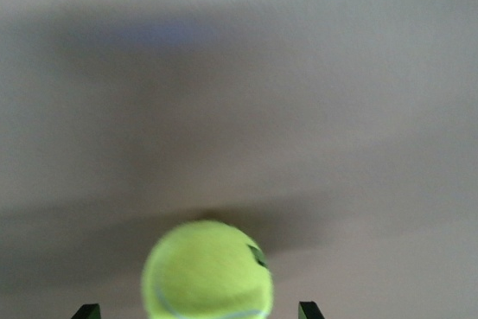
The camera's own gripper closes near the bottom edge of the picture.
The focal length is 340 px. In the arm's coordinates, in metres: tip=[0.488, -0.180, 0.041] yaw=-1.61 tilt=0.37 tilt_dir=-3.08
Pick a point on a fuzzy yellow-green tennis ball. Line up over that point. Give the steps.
Fuzzy yellow-green tennis ball: pixel (206, 278)
Spot straight below the gripper: (200, 309)
Error right in the image ≈ 0.003 m
Error up in the image ≈ 0.019 m
Image right, in the arm's axes = (cos(yaw), sin(yaw)) = (cos(-1.61), sin(-1.61)) = (-0.039, -0.999)
Image up, in the arm's axes = (-sin(yaw), cos(yaw)) = (0.999, -0.039)
Move = error right × image right + error up × image up = 0.003 × (-0.039, -0.999) + 0.019 × (0.999, -0.039) = (0.019, -0.004) m
New position = tip + move = (0.488, -0.180) + (0.019, -0.004) = (0.507, -0.184) m
Distance to move = √(0.019² + (-0.004)²) = 0.019 m
Lined up already (within 0.02 m)? 0.019 < 0.02, so yes
